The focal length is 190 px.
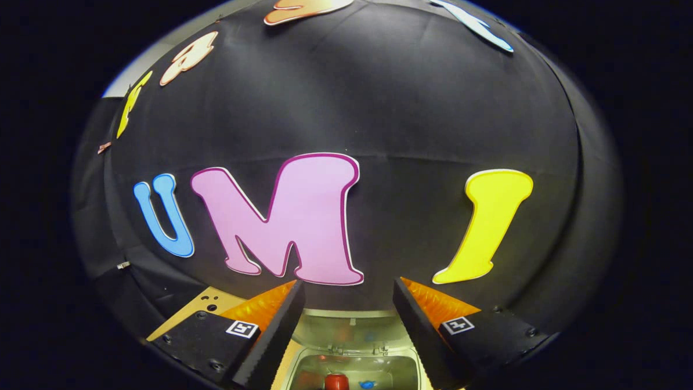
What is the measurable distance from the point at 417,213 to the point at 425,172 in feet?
0.245

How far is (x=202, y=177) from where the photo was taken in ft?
0.947

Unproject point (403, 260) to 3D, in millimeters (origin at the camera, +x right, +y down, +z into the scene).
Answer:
(105, 134, 311)

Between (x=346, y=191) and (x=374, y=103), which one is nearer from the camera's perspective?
(x=374, y=103)

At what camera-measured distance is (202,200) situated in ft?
1.014

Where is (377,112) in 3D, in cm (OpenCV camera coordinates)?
(4.2, -12.8, 23.0)

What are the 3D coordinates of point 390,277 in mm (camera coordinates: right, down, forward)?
(90, 187, 334)

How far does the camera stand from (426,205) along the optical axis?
10.52 inches

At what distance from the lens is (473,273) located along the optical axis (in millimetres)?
308

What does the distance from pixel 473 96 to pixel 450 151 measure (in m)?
0.116

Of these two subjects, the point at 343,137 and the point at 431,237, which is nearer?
the point at 343,137

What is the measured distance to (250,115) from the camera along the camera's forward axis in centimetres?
24.4

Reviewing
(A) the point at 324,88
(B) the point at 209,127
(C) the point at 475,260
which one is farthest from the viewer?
(C) the point at 475,260

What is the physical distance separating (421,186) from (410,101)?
5.49 inches

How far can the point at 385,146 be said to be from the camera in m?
0.246

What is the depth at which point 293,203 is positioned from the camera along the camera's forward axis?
289mm

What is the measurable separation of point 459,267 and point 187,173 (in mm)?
613

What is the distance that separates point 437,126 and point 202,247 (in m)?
0.597

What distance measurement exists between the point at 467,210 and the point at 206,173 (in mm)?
473

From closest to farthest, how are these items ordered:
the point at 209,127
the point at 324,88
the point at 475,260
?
1. the point at 324,88
2. the point at 209,127
3. the point at 475,260

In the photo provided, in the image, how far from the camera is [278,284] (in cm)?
39.2

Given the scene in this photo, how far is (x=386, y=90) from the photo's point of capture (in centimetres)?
21.6

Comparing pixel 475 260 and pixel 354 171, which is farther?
pixel 475 260
